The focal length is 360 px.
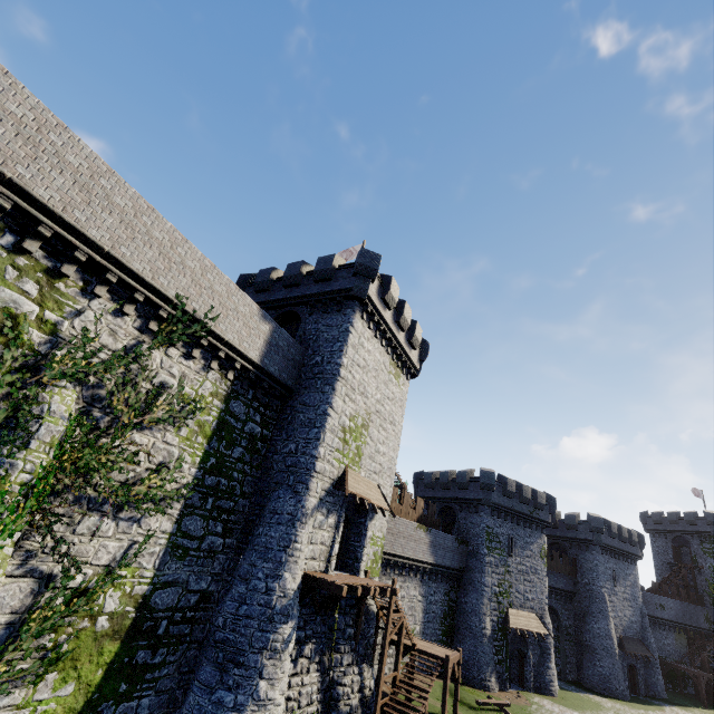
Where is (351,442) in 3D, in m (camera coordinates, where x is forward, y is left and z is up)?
(19.61, 0.28, -4.69)

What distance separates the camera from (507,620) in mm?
31438

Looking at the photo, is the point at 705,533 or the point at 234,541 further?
the point at 705,533

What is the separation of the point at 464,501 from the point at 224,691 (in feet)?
95.0

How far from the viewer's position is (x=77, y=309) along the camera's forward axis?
11.1m

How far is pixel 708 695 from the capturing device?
4403 cm

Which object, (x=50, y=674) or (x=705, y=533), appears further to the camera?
(x=705, y=533)

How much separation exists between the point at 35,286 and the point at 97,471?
5877 millimetres

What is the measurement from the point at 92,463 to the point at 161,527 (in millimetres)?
3845

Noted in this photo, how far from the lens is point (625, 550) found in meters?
45.0

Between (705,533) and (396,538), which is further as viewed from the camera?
(705,533)

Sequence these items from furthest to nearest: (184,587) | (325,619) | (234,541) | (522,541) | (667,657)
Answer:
(667,657) > (522,541) > (325,619) > (234,541) > (184,587)

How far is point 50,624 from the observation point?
993cm

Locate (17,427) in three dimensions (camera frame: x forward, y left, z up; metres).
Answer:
(9.45, 8.99, -1.87)

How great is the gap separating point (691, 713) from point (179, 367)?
58.2 m

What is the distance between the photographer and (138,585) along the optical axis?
487 inches

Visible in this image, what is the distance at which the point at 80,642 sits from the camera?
10820 millimetres

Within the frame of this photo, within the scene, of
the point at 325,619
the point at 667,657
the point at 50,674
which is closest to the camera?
the point at 50,674

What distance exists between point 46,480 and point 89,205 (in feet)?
26.9

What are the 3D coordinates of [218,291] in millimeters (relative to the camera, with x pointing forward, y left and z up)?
(15219, 5921, 2782)

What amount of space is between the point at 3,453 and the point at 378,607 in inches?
775

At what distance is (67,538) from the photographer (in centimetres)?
1064

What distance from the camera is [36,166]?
32.7ft
